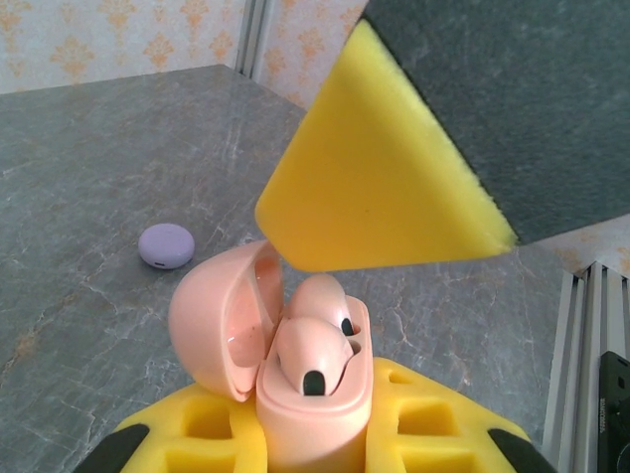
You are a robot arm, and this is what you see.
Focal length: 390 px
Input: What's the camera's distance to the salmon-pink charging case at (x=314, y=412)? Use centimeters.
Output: 5.9 centimeters
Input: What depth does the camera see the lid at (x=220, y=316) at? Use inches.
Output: 2.4 inches
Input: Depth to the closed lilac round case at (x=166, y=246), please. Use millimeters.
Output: 349 millimeters
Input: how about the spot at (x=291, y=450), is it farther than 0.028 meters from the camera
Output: Yes
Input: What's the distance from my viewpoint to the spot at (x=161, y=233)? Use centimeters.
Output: 35.9 centimeters
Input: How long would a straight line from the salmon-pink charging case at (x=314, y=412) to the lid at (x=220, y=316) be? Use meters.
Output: 0.020 meters
